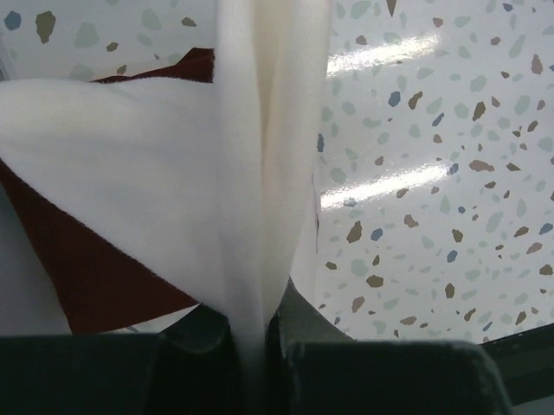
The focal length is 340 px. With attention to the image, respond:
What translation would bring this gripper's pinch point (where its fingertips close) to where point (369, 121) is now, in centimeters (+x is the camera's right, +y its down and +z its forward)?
(9.7, -11.5, 19.6)

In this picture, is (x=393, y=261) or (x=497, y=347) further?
(x=497, y=347)

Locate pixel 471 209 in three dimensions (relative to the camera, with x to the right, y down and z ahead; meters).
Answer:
(0.216, -0.001, 0.384)

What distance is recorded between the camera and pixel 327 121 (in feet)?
1.115

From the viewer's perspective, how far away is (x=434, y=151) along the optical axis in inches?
14.21

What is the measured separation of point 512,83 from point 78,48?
1.404ft

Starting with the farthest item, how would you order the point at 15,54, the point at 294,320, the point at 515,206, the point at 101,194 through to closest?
the point at 515,206, the point at 15,54, the point at 101,194, the point at 294,320

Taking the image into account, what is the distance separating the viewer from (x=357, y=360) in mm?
32

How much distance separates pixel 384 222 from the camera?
376mm

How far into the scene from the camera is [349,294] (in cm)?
39.4

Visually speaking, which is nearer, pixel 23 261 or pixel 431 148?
pixel 23 261

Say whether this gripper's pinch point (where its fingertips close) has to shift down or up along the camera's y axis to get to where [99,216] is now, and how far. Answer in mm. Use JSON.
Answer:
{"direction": "up", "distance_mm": 22}

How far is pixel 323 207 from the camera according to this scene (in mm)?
363

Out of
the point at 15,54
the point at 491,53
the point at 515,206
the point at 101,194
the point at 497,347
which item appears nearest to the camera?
the point at 101,194

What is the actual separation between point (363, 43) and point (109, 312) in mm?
359

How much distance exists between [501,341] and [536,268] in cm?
10.6

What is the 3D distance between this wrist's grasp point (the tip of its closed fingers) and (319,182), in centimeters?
21.9

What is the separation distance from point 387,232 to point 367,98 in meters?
0.146

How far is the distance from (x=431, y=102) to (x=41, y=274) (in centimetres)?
41.9

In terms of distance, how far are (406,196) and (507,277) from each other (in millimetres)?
178

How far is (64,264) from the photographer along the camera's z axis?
311 millimetres

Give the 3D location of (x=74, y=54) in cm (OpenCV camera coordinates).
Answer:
(-18.6, -14.0, 29.9)

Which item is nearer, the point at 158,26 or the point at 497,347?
the point at 158,26

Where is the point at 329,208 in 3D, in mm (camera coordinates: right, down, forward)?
(50, -2, 364)

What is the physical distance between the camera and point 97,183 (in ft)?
0.428

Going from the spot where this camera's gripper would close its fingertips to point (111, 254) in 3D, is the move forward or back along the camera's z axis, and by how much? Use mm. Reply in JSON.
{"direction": "forward", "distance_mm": 167}

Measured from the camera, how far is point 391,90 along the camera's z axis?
339 mm
